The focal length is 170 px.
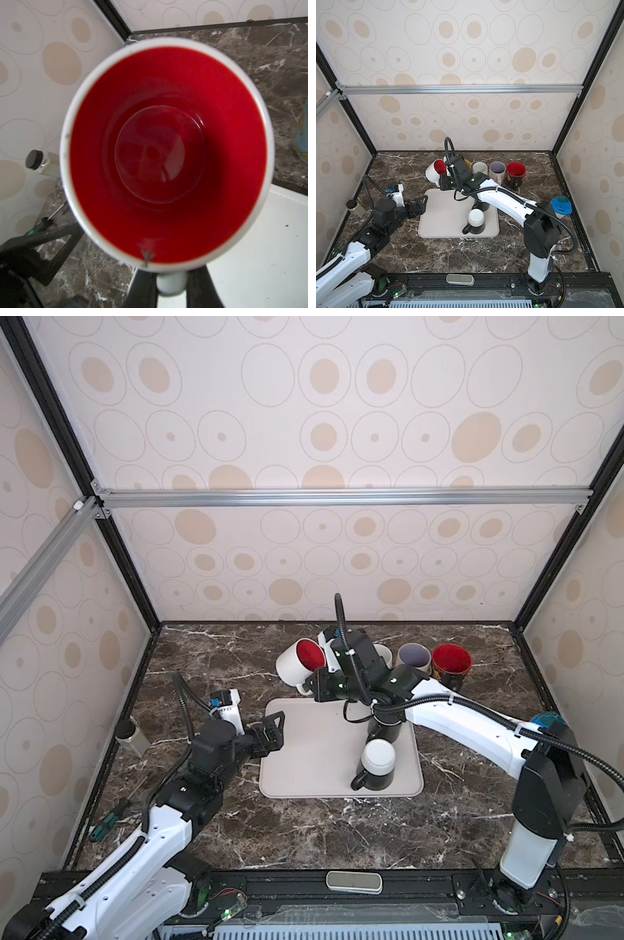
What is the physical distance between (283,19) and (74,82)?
565 millimetres

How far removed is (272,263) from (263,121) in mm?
247

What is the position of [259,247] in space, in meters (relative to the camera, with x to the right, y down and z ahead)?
(0.150, 0.124, 0.230)

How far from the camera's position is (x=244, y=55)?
334mm

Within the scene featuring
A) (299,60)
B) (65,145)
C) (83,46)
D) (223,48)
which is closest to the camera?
(65,145)

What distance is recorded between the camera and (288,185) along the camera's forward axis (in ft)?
0.77

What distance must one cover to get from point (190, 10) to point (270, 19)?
0.20m

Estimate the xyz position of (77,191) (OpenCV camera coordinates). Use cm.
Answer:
(-2.8, 1.3, 6.8)

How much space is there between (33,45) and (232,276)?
634mm

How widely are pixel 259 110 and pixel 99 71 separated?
62 millimetres

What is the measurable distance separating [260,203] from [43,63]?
0.60 meters

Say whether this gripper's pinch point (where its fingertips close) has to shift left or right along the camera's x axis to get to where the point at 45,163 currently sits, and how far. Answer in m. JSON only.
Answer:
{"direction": "left", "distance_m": 0.259}

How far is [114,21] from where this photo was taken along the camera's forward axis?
1.864 feet

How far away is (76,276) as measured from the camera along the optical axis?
0.39 metres

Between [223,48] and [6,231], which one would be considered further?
[6,231]

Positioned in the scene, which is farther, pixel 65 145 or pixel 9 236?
pixel 9 236

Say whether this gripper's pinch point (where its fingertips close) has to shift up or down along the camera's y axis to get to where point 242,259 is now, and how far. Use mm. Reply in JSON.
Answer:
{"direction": "down", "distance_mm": 93}

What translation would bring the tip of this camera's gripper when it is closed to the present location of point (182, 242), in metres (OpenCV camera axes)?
(0.003, -0.013, -0.018)

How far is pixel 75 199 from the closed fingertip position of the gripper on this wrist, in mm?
59

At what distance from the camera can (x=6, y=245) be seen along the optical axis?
20.7 cm

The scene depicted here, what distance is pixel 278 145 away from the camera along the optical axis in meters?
0.26

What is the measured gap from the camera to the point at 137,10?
0.52 m

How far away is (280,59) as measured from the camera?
29.3 cm

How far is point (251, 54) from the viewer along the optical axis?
1.069ft

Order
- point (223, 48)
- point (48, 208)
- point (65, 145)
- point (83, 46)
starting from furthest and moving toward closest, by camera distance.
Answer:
point (83, 46) > point (48, 208) > point (223, 48) > point (65, 145)

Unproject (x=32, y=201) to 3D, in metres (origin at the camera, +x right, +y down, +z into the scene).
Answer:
(-0.362, 0.133, 0.564)

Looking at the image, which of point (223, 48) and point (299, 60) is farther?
point (223, 48)
